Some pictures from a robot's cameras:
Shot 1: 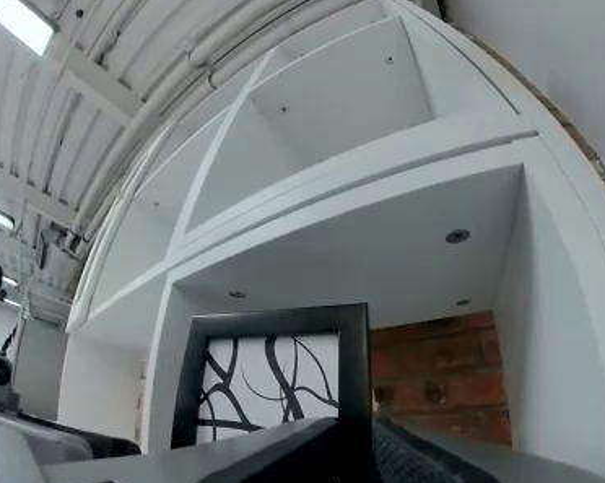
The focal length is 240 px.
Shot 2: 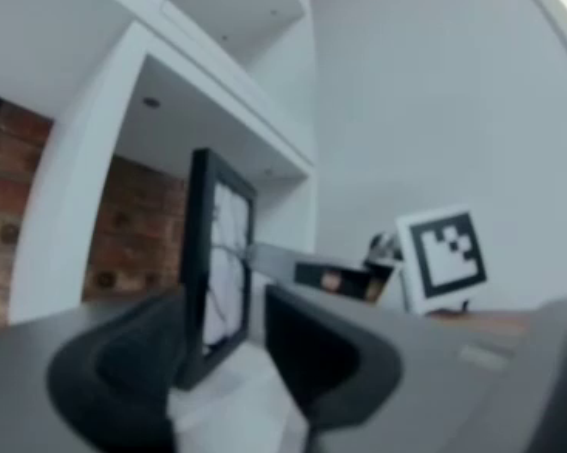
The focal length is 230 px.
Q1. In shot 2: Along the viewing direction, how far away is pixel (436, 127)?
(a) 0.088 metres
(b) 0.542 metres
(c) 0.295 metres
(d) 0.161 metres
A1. b

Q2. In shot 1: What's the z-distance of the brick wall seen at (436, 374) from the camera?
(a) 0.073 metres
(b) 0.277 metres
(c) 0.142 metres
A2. b

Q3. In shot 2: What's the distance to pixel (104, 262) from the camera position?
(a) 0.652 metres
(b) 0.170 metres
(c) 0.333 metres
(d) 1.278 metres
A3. c

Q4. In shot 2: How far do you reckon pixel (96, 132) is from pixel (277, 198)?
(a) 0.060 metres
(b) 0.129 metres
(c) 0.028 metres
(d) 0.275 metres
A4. d

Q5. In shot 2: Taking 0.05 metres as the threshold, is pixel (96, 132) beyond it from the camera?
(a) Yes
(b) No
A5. a

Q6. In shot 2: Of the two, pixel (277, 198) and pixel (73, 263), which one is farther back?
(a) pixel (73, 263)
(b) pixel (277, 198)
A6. b

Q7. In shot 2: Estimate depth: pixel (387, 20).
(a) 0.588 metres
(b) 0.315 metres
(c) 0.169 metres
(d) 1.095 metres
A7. a

